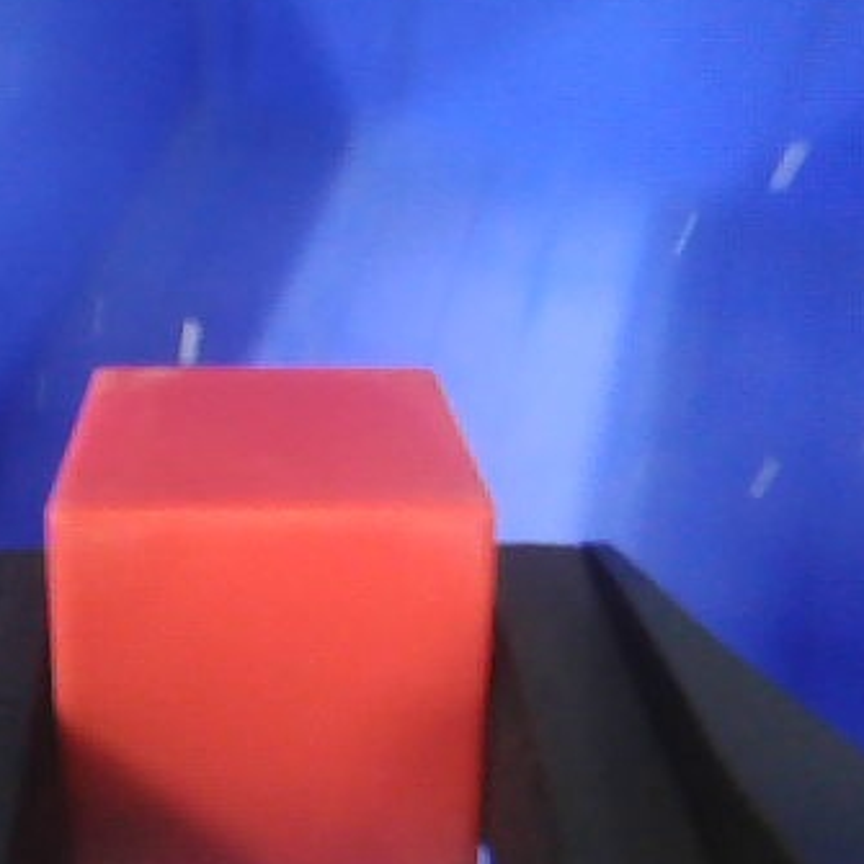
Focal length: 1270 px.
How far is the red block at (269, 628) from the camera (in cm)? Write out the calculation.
Real size ≈ 3.4 cm
Opposite edges: (52, 628), (491, 628)
Size in the image = 491 - 52 = 439 px
Distance = focal length × real size / size in the image = 1270 × 3.4 / 439 = 9.8 cm
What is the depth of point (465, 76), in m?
0.490
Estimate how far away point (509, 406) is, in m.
0.427
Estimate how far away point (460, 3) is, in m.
0.471
